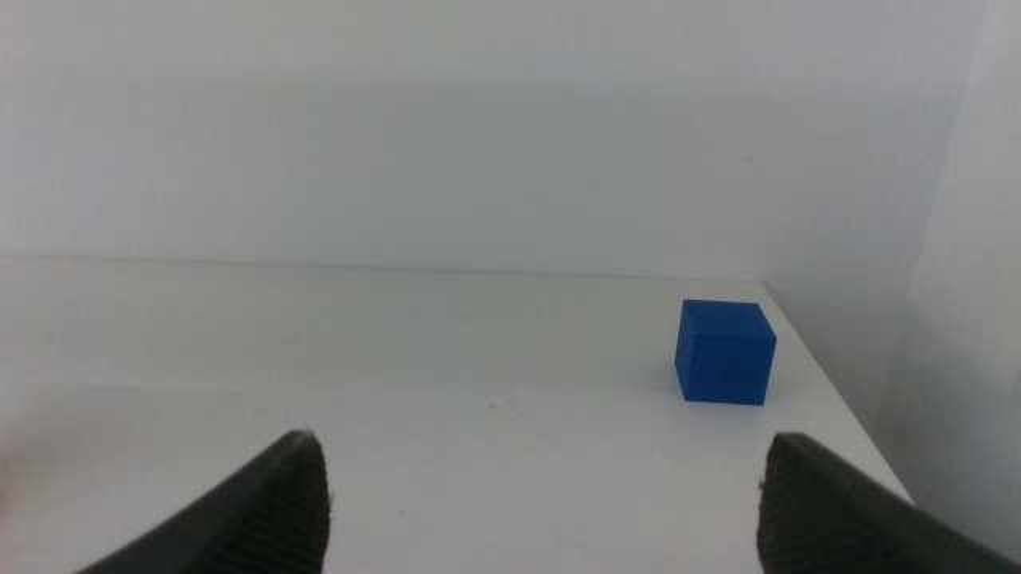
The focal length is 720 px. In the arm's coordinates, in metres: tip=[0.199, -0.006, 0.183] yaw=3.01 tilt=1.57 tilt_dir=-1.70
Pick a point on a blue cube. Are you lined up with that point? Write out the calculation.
Blue cube: at (726, 351)
Going straight down, the gripper lands: below the image
Gap right in the image ≈ 0.134 m
Gap up in the image ≈ 0.327 m
Image right, in the arm's axes = (cos(yaw), sin(yaw)) = (cos(3.01), sin(3.01)) = (-0.991, 0.131)
Image up, in the arm's axes = (-sin(yaw), cos(yaw)) = (-0.131, -0.991)
Move = gap right · image right + gap up · image up = 0.134 · (-0.991, 0.131) + 0.327 · (-0.131, -0.991) = (-0.176, -0.307) m
New position = tip + move = (0.199, -0.006) + (-0.176, -0.307) = (0.023, -0.313) m
Distance to move = √((-0.176)² + (-0.307)²) = 0.354 m
Lined up (within 0.02 m)? 0.354 ≥ 0.02, so no
